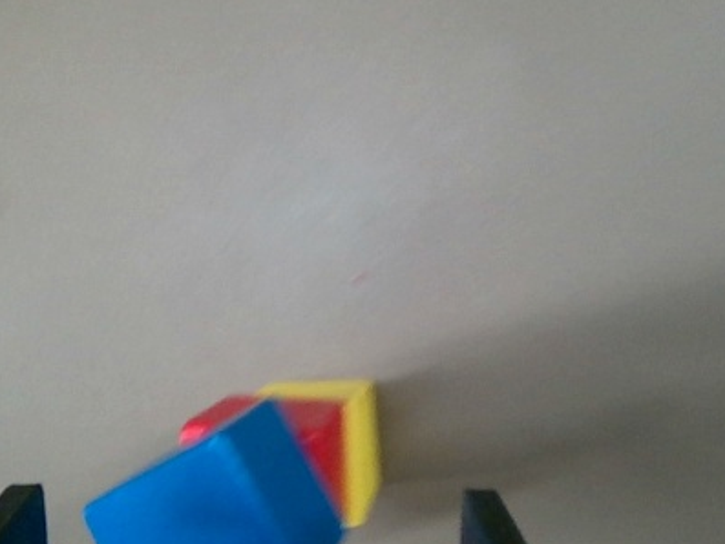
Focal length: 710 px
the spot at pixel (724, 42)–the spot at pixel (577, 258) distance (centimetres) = 10.8
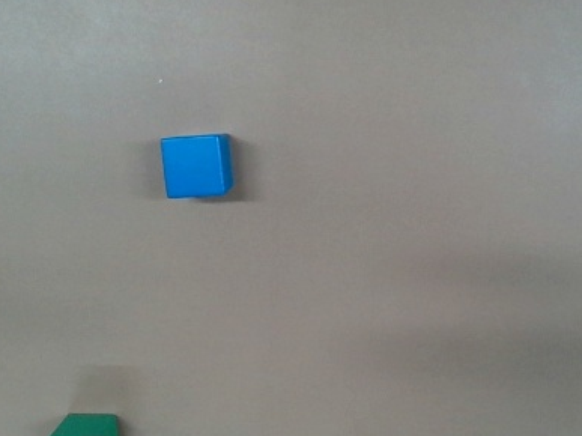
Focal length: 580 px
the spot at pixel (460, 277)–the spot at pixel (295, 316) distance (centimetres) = 16.2
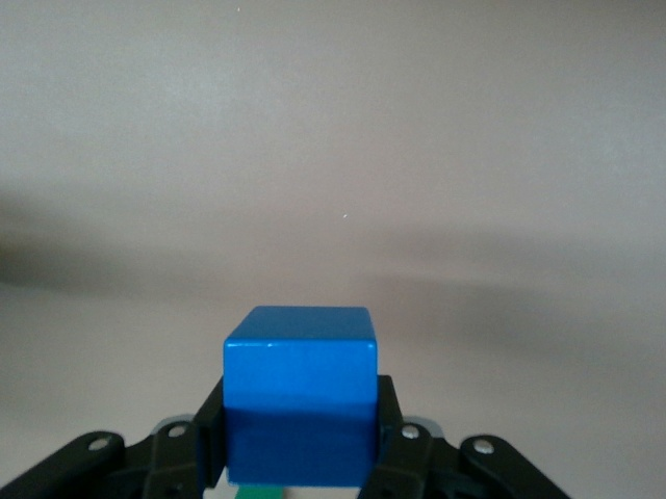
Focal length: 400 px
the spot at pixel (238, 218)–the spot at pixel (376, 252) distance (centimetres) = 14.3
